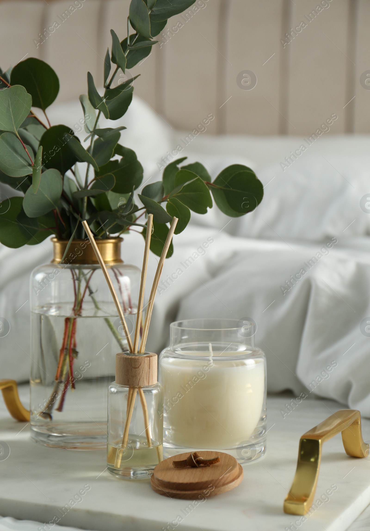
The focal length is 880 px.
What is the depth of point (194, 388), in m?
0.742
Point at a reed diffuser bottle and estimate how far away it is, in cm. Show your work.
Pixel: (134, 417)
Edge pixels: (132, 478), (136, 353)
Apparent size = sqrt((136 - 132)**2 + (478 - 353)**2) = 125 px
Physical size ~ 10.2 cm
Depth = focal length * physical size / apparent size = 880 * 10.2 / 125 = 71.8 cm
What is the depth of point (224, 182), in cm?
81.1
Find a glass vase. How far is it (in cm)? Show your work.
Pixel: (76, 341)
Edge pixels: (62, 446), (87, 241)
Apparent size = sqrt((87 - 62)**2 + (446 - 241)**2) = 207 px
Physical size ~ 18.9 cm
Depth = focal length * physical size / apparent size = 880 * 18.9 / 207 = 80.3 cm
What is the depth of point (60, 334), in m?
0.802
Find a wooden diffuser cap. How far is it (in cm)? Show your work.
Pixel: (136, 369)
Edge pixels: (115, 369), (156, 369)
Apparent size = 156 - 115 = 41 px
Physical size ~ 3.3 cm
Depth = focal length * physical size / apparent size = 880 * 3.3 / 41 = 70.8 cm
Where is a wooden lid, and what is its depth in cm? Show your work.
Pixel: (196, 476)
Edge pixels: (151, 482), (242, 471)
Apparent size = sqrt((242 - 151)**2 + (482 - 471)**2) = 92 px
Physical size ~ 7.2 cm
Depth = focal length * physical size / apparent size = 880 * 7.2 / 92 = 68.9 cm
